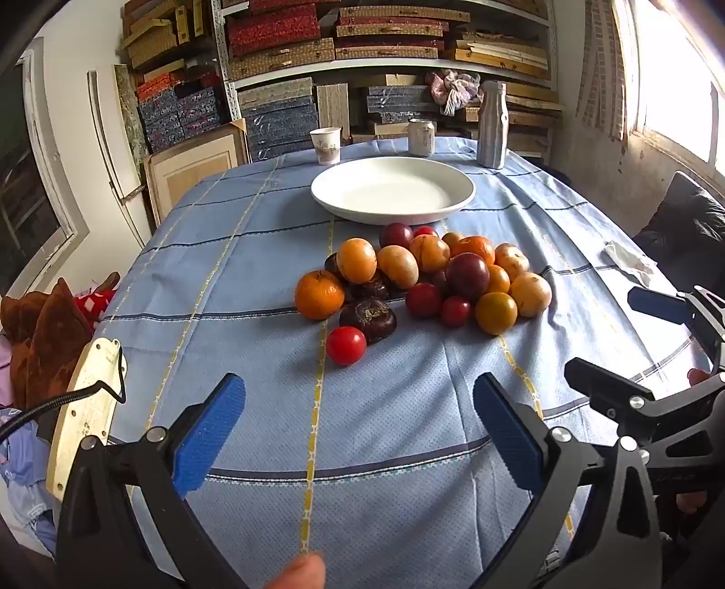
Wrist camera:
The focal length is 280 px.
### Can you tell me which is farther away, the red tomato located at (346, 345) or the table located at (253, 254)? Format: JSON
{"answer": "table"}

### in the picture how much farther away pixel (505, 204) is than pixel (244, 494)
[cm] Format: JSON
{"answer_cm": 26.7}

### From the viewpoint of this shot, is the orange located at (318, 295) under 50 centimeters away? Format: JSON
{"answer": true}

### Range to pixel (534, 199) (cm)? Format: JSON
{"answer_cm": 40.3}

